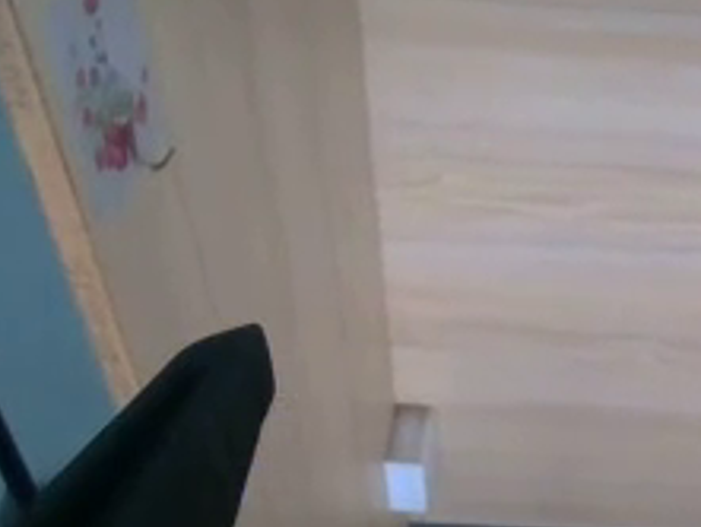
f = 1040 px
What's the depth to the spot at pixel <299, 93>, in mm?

687 mm

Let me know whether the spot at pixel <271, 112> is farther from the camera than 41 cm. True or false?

True

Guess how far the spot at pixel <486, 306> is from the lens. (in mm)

1015 mm

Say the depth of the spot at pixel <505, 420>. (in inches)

43.6 in

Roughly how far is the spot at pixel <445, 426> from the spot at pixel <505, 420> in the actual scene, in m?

0.064 m

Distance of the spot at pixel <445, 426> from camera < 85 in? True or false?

True

